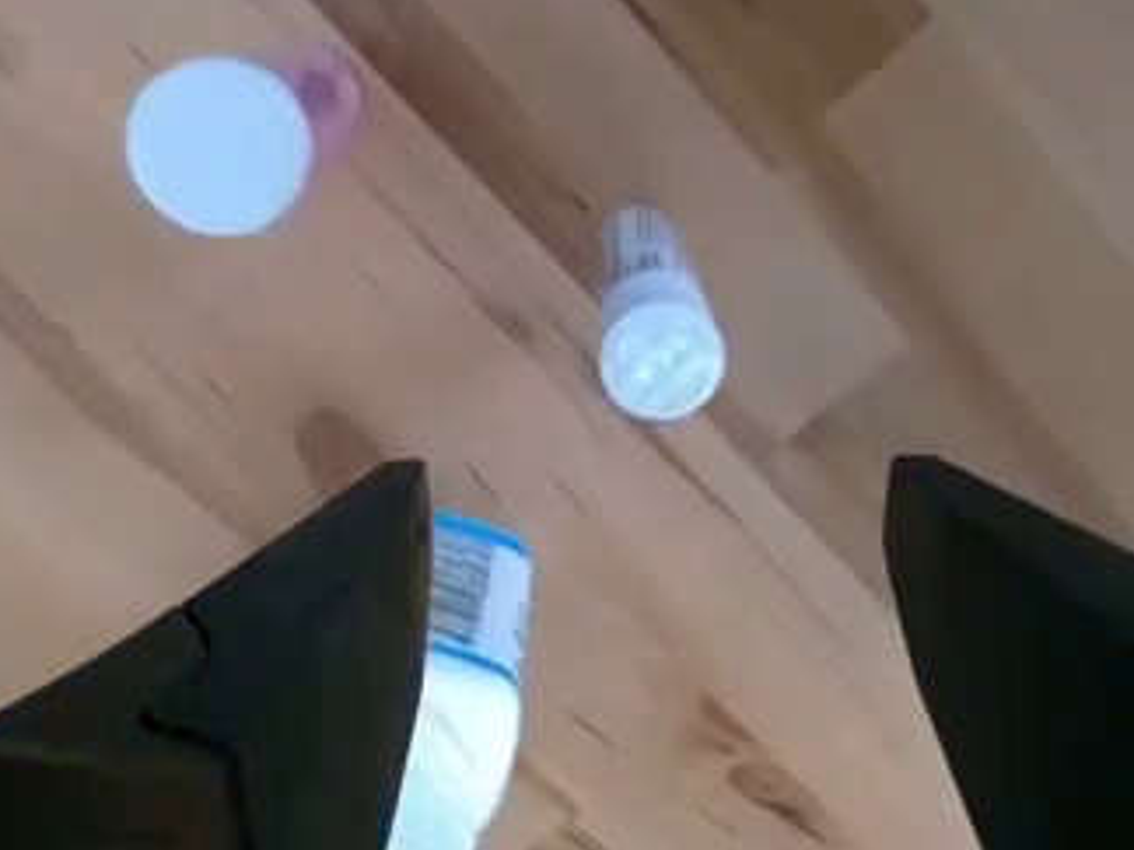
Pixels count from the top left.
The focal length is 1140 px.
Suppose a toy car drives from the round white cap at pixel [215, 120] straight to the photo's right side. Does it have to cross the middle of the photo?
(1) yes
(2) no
1
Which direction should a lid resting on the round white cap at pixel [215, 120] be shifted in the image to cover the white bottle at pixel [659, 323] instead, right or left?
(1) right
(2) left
1
